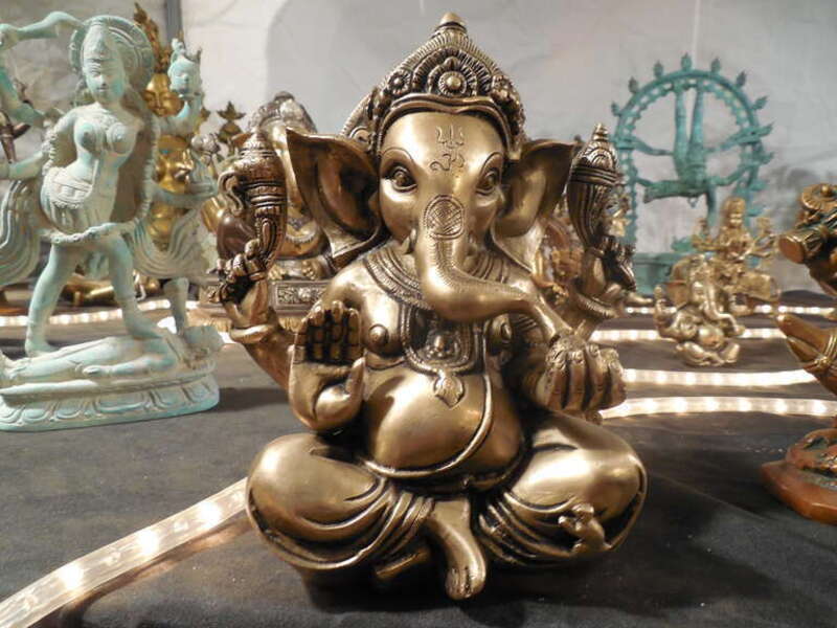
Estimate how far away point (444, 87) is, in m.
0.21
